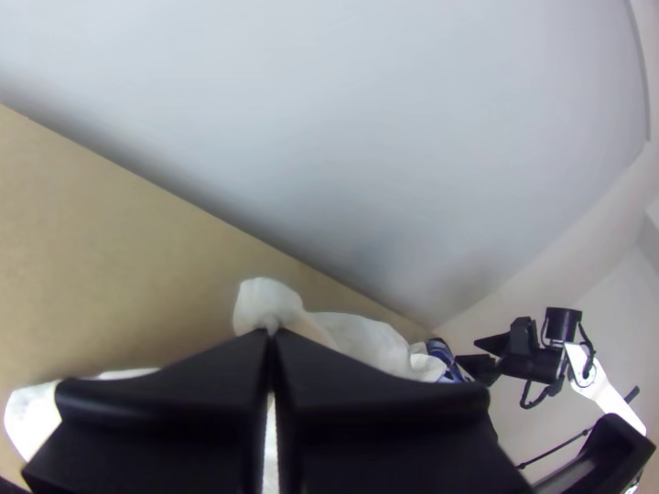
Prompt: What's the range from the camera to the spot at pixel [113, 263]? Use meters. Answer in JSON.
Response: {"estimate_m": 0.249}

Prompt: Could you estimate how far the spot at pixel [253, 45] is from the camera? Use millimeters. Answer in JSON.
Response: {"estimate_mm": 407}

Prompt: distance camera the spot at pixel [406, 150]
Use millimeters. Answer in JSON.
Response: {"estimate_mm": 598}

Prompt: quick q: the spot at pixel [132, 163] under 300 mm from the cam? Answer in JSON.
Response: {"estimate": false}

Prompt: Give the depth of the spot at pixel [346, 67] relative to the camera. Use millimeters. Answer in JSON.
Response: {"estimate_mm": 461}

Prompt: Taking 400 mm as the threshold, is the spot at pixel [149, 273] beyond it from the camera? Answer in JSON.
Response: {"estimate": false}

